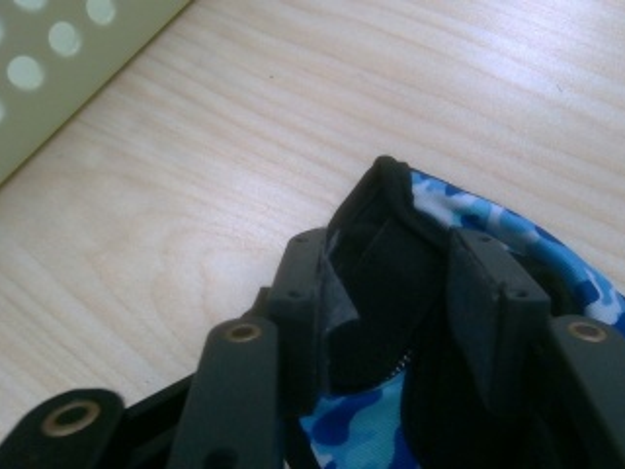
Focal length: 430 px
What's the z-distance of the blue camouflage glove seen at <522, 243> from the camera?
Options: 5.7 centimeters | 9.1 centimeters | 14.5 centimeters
9.1 centimeters
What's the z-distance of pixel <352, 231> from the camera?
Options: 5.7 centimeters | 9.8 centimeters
9.8 centimeters
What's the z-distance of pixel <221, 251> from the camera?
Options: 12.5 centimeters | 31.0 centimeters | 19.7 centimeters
12.5 centimeters
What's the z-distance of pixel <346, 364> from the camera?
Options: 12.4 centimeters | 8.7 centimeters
8.7 centimeters
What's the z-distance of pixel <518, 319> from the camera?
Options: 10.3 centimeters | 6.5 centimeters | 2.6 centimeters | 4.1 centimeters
6.5 centimeters
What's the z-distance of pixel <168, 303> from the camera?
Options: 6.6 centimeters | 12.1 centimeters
12.1 centimeters
